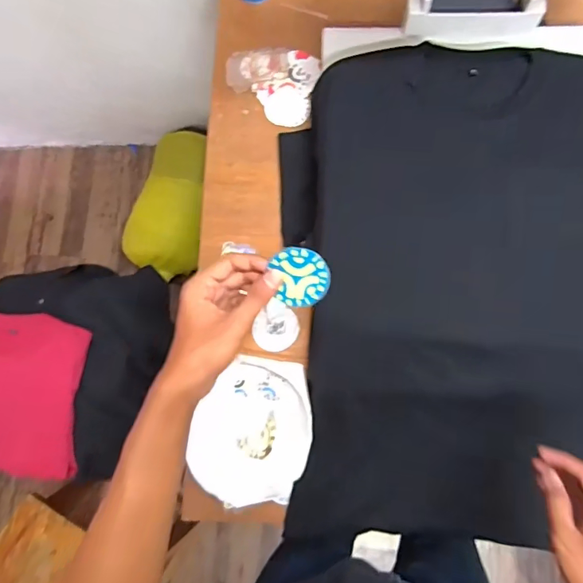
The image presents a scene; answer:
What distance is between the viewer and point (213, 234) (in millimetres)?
721

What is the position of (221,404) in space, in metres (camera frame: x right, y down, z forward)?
(-0.097, 0.160, 0.672)

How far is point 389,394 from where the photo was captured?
65.5 centimetres

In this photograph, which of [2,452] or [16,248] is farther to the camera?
[16,248]

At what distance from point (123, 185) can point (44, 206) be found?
290 mm

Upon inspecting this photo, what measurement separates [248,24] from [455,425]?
745 mm

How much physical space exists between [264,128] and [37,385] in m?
0.61

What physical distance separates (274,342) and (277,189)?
238 millimetres

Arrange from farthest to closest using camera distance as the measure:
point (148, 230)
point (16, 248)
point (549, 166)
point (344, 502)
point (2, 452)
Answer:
point (16, 248) > point (148, 230) > point (2, 452) > point (344, 502) > point (549, 166)

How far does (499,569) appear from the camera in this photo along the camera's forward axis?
4.499 feet

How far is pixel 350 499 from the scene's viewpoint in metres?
0.67

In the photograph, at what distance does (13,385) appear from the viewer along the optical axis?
0.88 metres

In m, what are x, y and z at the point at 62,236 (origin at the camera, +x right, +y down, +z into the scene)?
(-0.789, -0.190, 1.670)

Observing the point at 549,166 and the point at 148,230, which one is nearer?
the point at 549,166

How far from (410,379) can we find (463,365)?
0.253 feet

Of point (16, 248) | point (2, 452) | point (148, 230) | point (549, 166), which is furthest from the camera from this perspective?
point (16, 248)

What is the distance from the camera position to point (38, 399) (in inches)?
34.68

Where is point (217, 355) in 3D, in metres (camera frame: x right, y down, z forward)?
(-0.065, 0.057, 0.419)

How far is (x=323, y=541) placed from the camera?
26.03 inches

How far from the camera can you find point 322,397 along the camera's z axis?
638mm

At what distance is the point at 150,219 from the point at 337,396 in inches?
37.48

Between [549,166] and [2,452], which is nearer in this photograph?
[549,166]

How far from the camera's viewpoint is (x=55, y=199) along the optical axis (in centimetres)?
168.4
